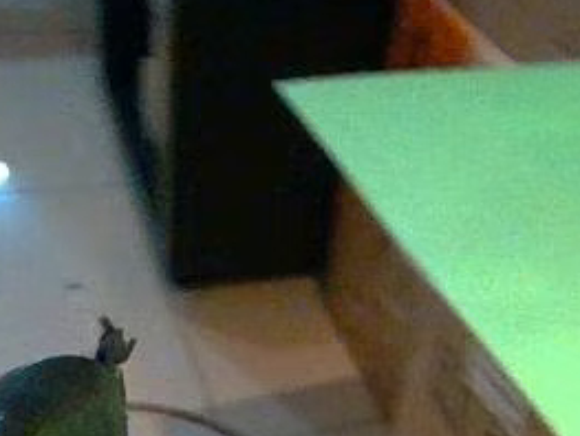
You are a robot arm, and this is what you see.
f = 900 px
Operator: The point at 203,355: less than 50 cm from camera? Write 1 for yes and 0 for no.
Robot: 0
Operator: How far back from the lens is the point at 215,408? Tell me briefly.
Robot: Roughly 96.9 cm from the viewpoint.
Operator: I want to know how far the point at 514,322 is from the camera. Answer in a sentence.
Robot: The point at 514,322 sits about 33.3 cm away.
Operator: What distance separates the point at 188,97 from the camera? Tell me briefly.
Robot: 94.3 cm or so.
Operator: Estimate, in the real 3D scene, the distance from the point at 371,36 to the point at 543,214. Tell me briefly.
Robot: Approximately 59.3 cm.
